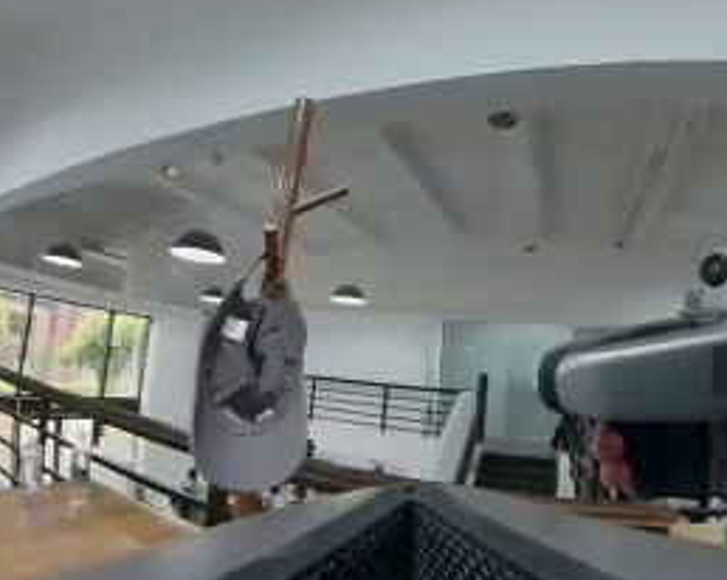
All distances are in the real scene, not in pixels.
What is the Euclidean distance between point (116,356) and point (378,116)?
Just about 8.755 m.
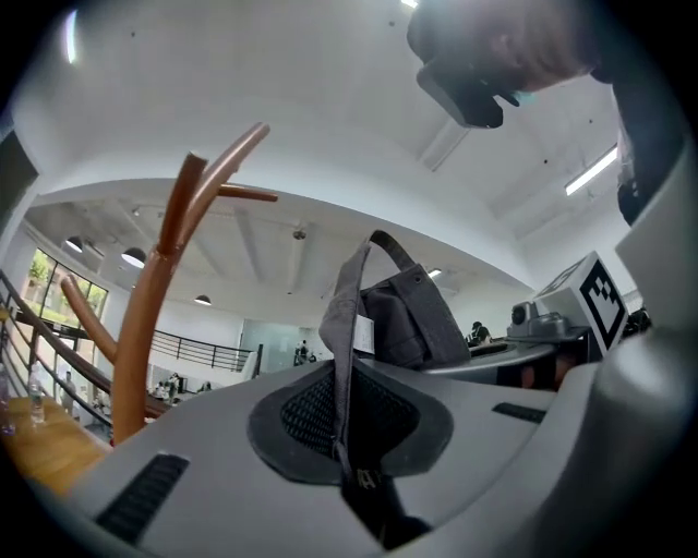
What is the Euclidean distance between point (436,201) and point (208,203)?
Just about 1.877 m.
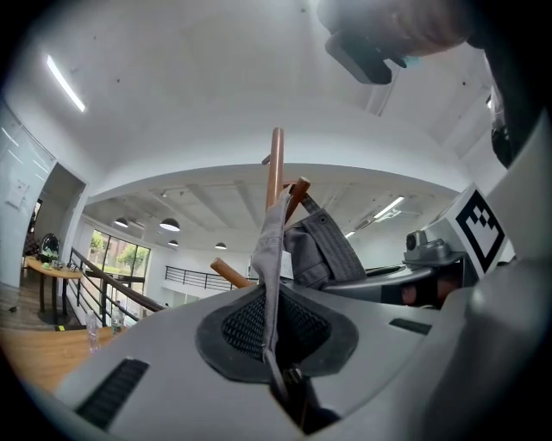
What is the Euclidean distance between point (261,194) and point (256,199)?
Just about 0.384 m.
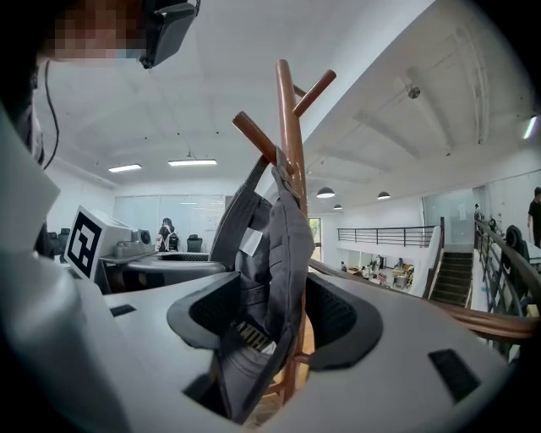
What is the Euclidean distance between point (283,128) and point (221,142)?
Just about 3.790 m.
